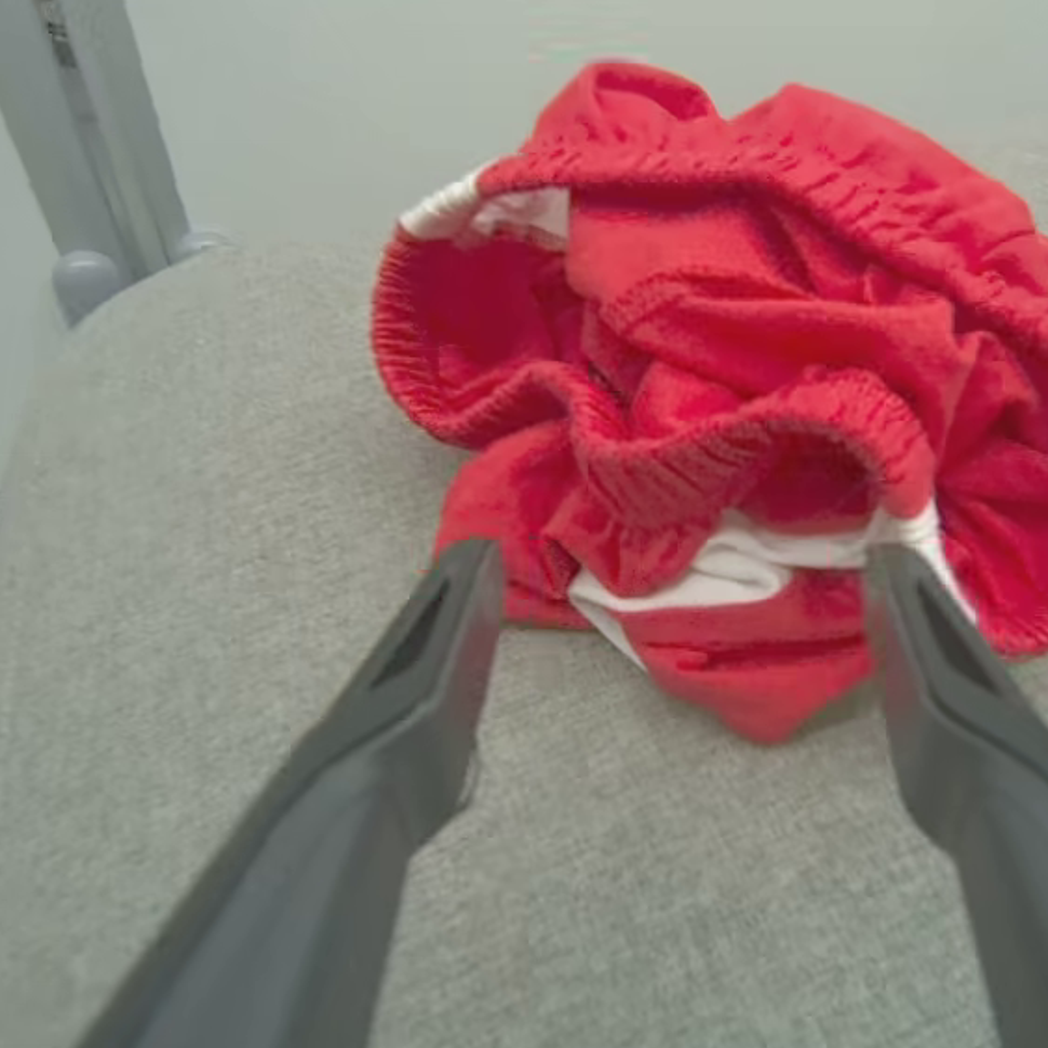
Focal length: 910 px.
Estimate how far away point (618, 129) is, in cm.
20.7
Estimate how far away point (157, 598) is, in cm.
21.6
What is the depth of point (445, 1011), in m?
0.141
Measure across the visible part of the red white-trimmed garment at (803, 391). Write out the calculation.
True size ≈ 12.3 cm
Edges: (657, 682), (930, 140)
Size in pixels = sqrt((930 - 657)^2 + (682 - 140)^2) = 607 px
